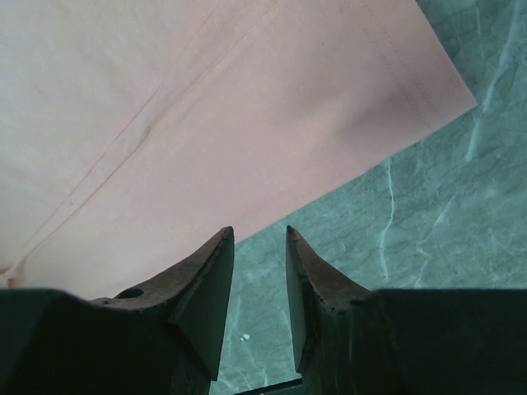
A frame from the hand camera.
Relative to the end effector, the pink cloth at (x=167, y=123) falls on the left.
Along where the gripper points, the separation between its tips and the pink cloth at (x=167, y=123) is 0.09 m.
